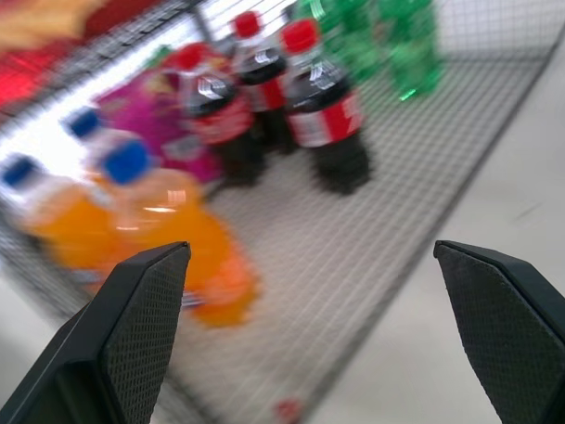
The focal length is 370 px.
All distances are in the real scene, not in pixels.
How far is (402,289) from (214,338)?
0.489ft

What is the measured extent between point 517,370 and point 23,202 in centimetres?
32.7

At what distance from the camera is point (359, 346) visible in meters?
0.241

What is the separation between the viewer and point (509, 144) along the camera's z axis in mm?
326

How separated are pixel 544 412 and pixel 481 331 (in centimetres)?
2.1

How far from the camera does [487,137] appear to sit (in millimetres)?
343

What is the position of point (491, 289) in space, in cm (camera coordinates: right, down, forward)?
(4.4, 1.7, 7.7)

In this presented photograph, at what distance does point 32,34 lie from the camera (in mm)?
148

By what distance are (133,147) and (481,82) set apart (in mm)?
389

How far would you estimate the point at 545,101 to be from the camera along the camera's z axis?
0.350m

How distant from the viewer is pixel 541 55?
409 millimetres

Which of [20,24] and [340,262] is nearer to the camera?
[20,24]

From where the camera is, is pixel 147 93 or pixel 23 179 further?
pixel 147 93

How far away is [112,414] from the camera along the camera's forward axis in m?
0.059

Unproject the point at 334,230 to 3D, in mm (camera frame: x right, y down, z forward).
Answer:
(46, 17, 328)

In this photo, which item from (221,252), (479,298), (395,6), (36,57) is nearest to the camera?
(479,298)

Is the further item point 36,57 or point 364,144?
point 364,144

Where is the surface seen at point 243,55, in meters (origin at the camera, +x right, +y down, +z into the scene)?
(-0.040, -0.162, 0.376)

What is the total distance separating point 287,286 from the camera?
30.1cm

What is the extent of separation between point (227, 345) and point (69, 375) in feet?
0.776

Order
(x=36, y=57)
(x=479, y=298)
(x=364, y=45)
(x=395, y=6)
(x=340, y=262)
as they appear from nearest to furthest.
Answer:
(x=479, y=298), (x=36, y=57), (x=340, y=262), (x=395, y=6), (x=364, y=45)

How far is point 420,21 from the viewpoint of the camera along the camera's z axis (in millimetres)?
379
